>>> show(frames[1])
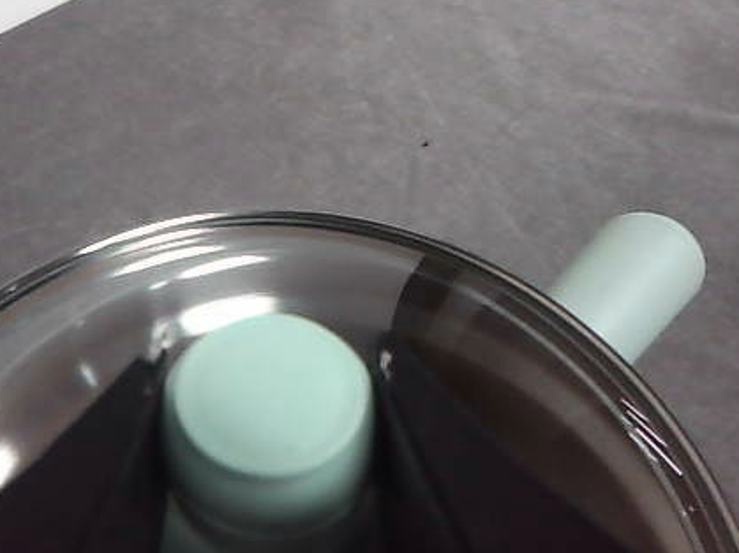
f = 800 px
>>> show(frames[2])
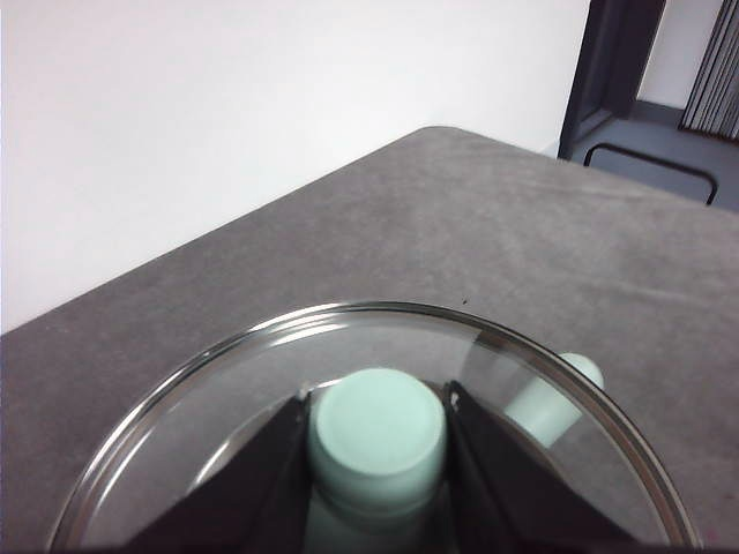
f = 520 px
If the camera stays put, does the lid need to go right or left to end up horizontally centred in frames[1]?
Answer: right
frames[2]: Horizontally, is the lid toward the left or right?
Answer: left
